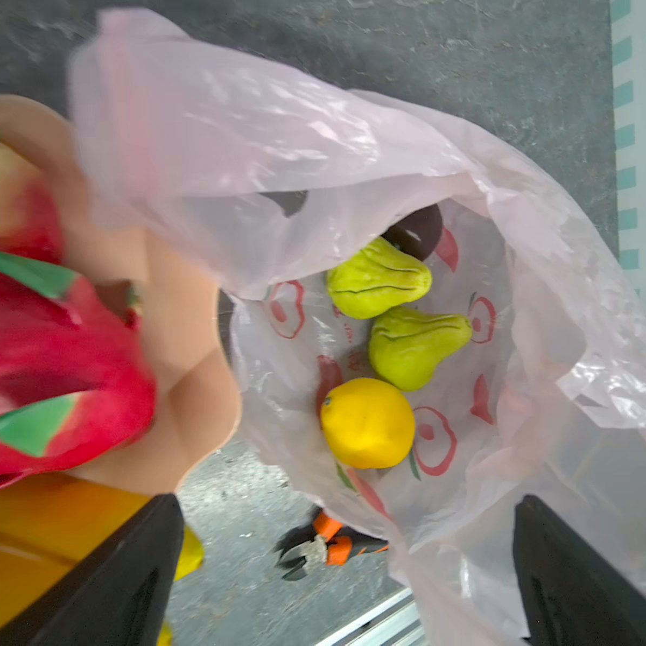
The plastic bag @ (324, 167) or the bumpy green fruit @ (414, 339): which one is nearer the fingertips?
the plastic bag
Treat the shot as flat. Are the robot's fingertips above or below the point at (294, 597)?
above
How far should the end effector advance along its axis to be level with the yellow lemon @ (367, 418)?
around 15.9 centimetres
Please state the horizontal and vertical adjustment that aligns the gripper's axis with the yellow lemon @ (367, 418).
2.1 centimetres to the right, then 11.0 centimetres down
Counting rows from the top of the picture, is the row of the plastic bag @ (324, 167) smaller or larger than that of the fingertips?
smaller
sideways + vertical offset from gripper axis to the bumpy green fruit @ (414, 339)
6.2 centimetres to the right, then 6.6 centimetres down
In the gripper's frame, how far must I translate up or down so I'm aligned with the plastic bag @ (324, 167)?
7.2 centimetres up
